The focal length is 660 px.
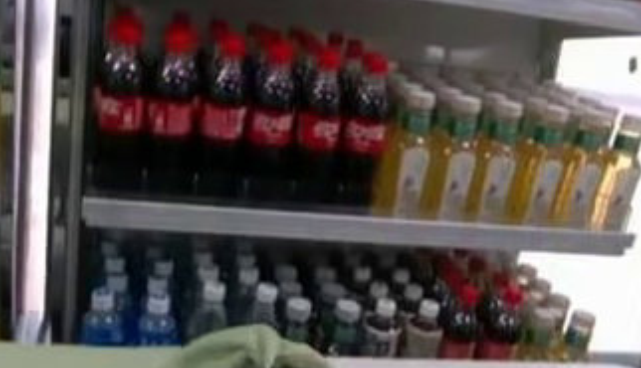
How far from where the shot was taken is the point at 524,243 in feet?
3.55

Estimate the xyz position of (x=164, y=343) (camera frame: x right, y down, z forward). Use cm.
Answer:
(-23.5, 23.8, 95.0)

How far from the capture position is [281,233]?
3.176 ft

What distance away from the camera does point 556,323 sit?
1171 millimetres

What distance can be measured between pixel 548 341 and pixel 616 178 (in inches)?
11.49

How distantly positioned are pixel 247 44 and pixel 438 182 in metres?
0.36

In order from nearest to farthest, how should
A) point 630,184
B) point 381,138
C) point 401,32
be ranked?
point 381,138
point 630,184
point 401,32

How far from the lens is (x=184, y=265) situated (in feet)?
3.63

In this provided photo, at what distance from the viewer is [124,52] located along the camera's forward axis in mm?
871

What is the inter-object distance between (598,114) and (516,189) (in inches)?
7.10

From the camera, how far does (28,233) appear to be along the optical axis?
29.82 inches

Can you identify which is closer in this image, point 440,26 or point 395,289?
point 395,289

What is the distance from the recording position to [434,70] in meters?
1.33

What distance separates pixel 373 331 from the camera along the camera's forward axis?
41.12 inches

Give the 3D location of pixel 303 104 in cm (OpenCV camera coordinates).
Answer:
(-2.8, -11.4, 97.1)

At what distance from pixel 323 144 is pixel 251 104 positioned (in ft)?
0.39

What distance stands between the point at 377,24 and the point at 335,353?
648 mm

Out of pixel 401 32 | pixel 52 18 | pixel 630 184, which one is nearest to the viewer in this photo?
pixel 52 18

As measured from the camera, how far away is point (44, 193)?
758 mm

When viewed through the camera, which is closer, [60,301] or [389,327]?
[60,301]

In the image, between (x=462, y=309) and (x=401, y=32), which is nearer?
(x=462, y=309)

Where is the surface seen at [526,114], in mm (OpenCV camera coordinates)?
(317, -106, 1076)

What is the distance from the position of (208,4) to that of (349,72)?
1.187ft
